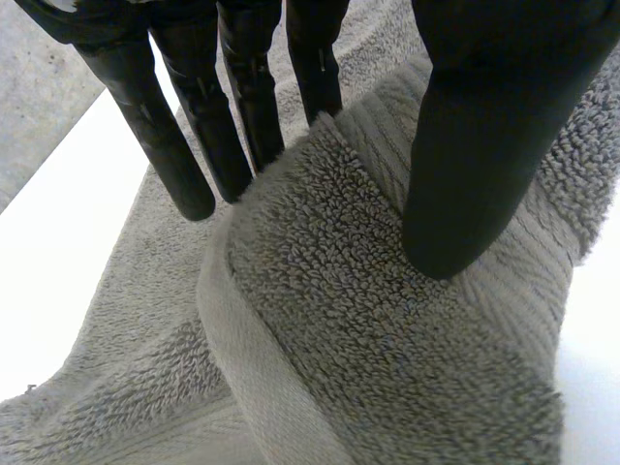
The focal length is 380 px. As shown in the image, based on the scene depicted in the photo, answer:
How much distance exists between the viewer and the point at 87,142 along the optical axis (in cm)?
51.9

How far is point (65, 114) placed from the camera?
583mm

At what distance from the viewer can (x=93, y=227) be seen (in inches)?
15.21

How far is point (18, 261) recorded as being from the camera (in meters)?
0.411

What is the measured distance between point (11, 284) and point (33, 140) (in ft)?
0.873

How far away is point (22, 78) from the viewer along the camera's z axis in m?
0.539

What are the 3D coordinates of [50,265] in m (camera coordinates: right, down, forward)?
(-0.260, 0.030, 0.377)

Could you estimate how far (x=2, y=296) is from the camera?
38.0 cm

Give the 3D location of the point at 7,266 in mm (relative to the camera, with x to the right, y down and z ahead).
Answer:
(-333, 34, 413)

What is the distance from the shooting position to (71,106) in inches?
23.17

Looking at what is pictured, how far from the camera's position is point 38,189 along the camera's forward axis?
504 millimetres

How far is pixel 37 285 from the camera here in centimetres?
36.8

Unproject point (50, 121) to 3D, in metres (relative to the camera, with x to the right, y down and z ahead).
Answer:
(-0.392, -0.172, 0.567)

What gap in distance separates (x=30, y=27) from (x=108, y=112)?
16.5 centimetres
